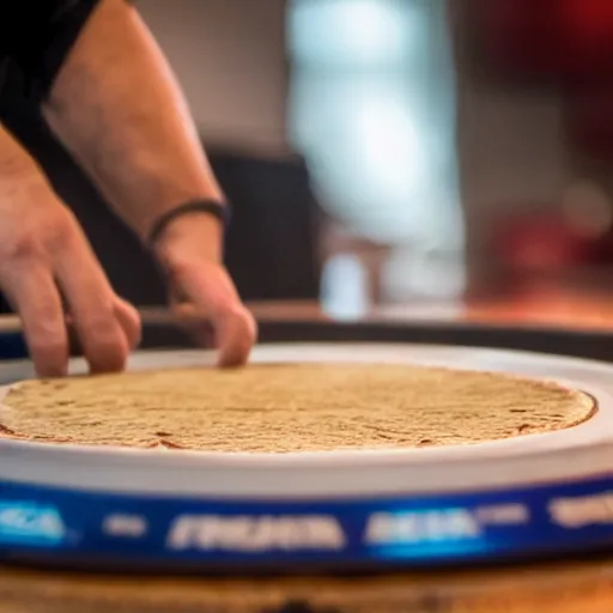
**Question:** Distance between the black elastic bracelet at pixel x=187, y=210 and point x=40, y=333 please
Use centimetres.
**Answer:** 26.5

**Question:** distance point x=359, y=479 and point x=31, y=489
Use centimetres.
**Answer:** 15.3

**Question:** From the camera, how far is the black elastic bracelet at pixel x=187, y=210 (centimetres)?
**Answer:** 125.8

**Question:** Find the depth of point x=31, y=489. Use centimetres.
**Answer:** 74.8

